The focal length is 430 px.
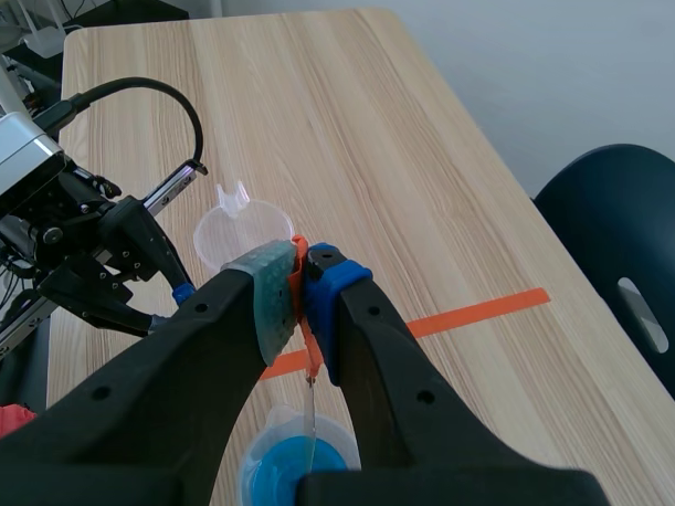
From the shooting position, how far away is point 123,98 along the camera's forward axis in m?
0.640

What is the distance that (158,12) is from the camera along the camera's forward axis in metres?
1.229

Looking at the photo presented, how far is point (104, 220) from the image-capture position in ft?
0.836

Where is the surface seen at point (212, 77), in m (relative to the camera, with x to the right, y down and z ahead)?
(-0.198, -0.278, 0.683)

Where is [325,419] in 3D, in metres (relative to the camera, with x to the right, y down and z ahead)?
(-0.011, 0.155, 0.402)

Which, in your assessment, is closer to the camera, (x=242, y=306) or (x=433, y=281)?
(x=242, y=306)

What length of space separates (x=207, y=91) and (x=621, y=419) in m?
0.686

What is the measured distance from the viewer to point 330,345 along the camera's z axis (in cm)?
10.5

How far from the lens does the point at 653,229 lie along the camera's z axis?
1.805 feet

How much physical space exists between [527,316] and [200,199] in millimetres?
418

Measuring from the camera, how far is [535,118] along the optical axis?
106.5cm

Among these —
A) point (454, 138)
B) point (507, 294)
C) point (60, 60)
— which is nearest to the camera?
point (507, 294)

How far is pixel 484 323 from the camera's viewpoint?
48.1 cm

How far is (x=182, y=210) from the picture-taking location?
53.6 cm

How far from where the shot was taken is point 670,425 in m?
0.432

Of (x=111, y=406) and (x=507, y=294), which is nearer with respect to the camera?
(x=111, y=406)

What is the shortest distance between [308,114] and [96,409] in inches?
25.02

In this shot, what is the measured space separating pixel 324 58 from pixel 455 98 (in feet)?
0.769

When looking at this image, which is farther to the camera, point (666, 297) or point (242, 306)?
point (666, 297)

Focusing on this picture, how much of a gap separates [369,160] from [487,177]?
0.556 feet

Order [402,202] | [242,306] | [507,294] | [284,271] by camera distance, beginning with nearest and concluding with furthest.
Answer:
[242,306], [284,271], [507,294], [402,202]

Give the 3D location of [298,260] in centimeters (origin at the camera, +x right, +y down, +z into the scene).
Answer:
(-1.1, 0.2, 12.2)

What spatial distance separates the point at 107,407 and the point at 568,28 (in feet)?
3.610
